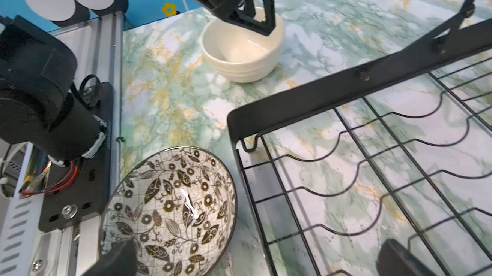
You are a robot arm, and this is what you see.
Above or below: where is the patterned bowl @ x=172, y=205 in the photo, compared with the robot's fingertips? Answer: In the photo, the patterned bowl @ x=172, y=205 is above the robot's fingertips.
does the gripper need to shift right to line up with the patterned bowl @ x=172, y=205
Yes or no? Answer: no
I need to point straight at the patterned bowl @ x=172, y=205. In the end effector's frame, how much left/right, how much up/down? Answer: The gripper should go 8.3 centimetres to the left and 11.3 centimetres down.
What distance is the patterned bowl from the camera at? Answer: It's 26.4 centimetres away.
